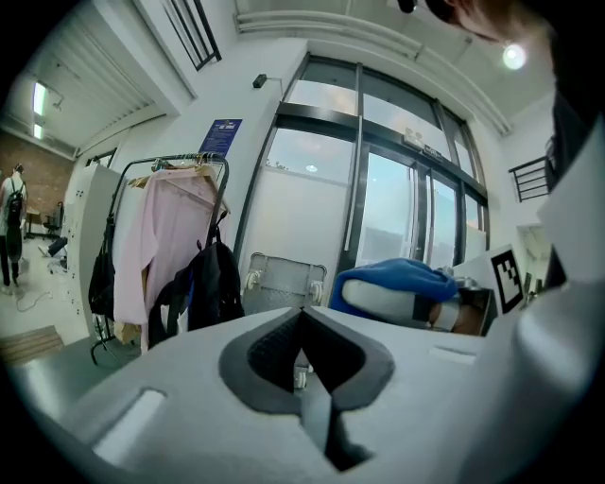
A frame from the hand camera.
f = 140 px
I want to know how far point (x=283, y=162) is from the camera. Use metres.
Roughly 1.34 m.
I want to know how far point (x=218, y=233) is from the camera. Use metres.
Roughly 0.53 m.
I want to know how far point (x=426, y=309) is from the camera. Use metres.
Roughly 0.08 m.
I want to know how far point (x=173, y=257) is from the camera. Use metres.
Roughly 0.44 m.
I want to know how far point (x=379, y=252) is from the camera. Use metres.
Roughly 1.29 m.
